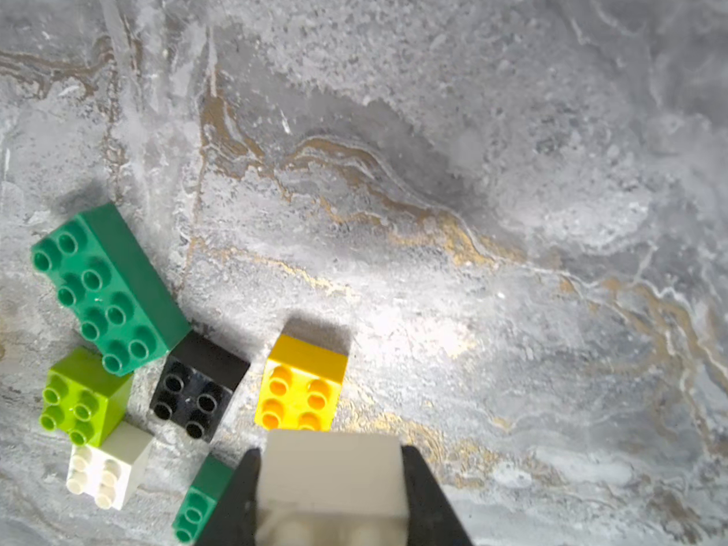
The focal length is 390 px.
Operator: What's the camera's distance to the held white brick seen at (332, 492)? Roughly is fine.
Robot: 8 cm
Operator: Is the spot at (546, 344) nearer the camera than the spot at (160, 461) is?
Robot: Yes
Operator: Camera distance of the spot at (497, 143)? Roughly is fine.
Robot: 14 cm
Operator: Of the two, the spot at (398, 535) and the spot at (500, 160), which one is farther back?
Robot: The spot at (500, 160)
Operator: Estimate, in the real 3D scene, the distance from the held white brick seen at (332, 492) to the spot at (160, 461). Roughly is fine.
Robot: 18 cm
